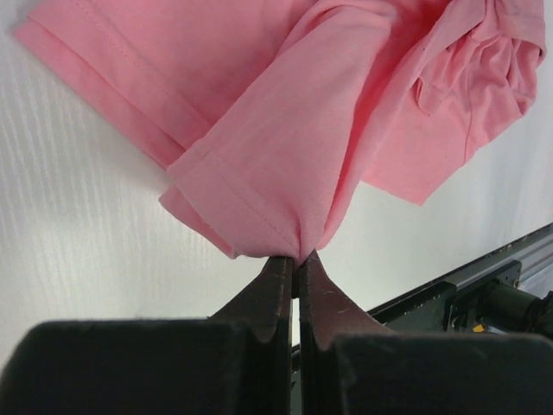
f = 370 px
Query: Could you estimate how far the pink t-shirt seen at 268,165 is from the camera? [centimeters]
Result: 14.7 cm from the camera.
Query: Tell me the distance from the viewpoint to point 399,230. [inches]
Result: It's roughly 14.4 in from the lens.
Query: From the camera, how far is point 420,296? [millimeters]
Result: Somewhere near 424 mm.
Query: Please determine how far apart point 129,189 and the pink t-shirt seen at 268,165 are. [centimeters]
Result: 10.1 cm or so.
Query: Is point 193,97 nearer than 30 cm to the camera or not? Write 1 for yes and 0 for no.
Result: 1
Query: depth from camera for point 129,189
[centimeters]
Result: Estimated at 21.1 cm.
